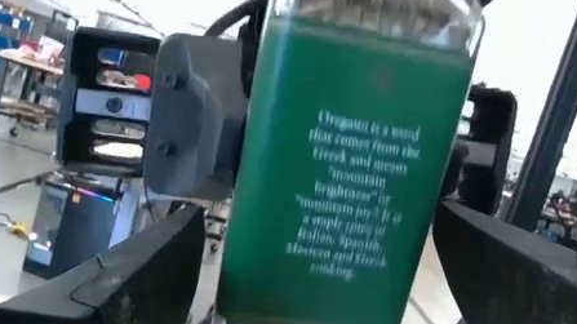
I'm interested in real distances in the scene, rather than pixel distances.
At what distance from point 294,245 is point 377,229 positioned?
19 millimetres

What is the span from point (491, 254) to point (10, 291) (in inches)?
107.71

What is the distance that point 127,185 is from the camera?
2163 mm

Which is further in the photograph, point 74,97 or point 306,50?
point 74,97

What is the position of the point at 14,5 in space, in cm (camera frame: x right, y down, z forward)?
(-326.1, -185.9, 477.6)

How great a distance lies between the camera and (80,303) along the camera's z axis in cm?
5.9

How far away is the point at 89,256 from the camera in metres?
2.357

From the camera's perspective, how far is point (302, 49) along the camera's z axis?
0.273ft

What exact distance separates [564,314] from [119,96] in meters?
0.151

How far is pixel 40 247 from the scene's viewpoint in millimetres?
2443

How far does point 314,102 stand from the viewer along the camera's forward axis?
0.281 ft

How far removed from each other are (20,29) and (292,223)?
5.936 meters

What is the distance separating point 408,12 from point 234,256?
0.064 meters

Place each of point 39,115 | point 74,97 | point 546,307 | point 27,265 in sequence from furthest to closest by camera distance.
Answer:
point 39,115 → point 27,265 → point 74,97 → point 546,307

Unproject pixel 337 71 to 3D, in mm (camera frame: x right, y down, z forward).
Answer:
(10, -18, 85)

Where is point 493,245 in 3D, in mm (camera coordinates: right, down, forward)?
(40, 16, 82)

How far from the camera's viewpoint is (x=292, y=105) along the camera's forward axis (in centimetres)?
8.6

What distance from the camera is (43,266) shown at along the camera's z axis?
245.1 cm

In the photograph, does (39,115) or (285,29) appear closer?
(285,29)

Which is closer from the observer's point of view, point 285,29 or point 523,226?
point 285,29

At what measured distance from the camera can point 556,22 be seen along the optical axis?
3523 millimetres

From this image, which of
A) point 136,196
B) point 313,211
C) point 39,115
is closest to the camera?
point 313,211
